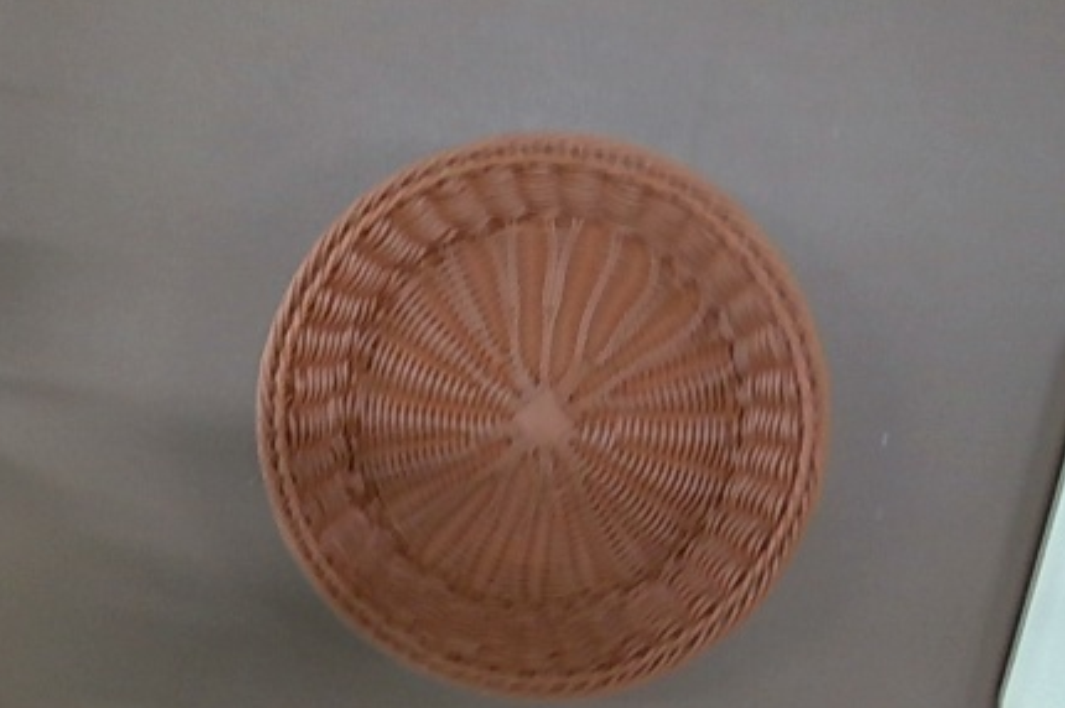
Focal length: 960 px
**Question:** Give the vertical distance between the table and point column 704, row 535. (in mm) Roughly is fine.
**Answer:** 29 mm

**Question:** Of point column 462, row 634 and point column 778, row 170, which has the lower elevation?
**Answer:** point column 778, row 170

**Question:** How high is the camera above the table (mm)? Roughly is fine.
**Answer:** 543 mm

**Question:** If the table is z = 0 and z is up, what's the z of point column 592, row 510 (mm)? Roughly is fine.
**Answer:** 16 mm

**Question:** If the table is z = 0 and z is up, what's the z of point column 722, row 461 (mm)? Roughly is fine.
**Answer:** 23 mm

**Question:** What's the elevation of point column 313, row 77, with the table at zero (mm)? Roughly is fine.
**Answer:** 0 mm

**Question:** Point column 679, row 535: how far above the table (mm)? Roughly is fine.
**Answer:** 21 mm

